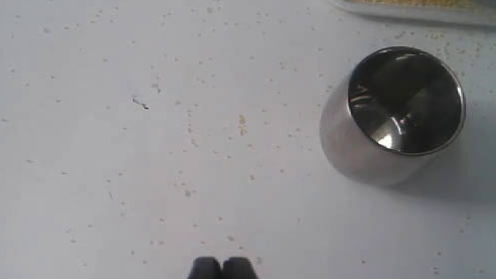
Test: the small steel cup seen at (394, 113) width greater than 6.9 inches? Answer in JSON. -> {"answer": false}
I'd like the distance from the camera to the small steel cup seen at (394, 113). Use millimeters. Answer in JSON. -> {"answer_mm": 336}
